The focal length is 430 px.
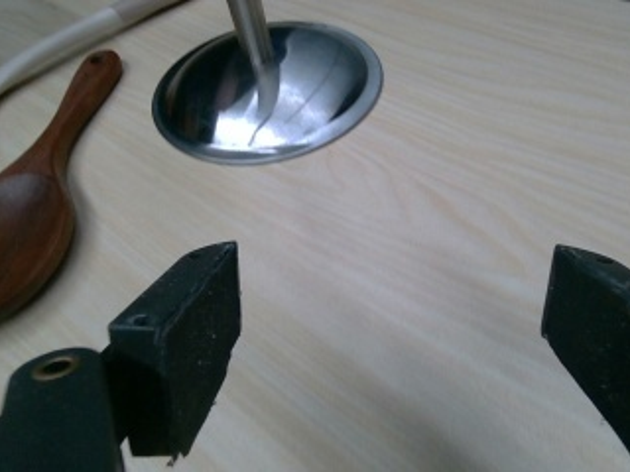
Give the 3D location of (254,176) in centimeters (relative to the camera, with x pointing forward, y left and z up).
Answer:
(23.4, 3.2, 3.2)

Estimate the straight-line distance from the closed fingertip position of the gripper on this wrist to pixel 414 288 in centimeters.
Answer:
7.7

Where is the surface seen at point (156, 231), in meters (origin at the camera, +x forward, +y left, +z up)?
(0.221, 0.079, 0.002)

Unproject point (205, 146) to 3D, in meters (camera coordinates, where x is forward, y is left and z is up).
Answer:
(0.248, 0.061, 0.051)

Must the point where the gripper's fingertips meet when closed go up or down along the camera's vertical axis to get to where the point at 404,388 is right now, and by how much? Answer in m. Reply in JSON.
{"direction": "down", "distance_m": 0.051}

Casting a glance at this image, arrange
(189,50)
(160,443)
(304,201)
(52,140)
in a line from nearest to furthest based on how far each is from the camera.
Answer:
(160,443) → (304,201) → (52,140) → (189,50)

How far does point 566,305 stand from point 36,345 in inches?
8.02

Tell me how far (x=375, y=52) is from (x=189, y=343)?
265 mm

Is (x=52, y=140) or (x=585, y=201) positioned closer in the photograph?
(x=585, y=201)

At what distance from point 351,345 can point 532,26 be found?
0.856 ft

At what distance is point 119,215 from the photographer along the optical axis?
0.230m

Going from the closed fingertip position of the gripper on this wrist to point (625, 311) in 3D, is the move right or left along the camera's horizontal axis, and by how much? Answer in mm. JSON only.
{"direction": "right", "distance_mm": 34}

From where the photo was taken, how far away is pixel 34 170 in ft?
0.779

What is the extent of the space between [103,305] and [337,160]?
134mm

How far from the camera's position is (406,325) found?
0.566ft

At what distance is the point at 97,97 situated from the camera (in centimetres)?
28.5

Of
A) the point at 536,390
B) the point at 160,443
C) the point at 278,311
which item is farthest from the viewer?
the point at 278,311

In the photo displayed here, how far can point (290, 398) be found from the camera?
0.162 metres

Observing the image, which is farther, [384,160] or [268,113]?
[268,113]

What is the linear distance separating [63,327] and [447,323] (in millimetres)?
165

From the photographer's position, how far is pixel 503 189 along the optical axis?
20.6 cm

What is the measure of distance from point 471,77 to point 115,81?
236mm

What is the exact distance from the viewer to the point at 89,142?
26.9 cm

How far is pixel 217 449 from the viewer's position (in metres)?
0.156

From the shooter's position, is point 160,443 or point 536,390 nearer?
point 160,443

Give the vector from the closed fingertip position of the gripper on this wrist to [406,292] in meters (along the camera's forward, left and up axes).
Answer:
(0.070, -0.021, -0.018)

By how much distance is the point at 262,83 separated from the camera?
26.9cm
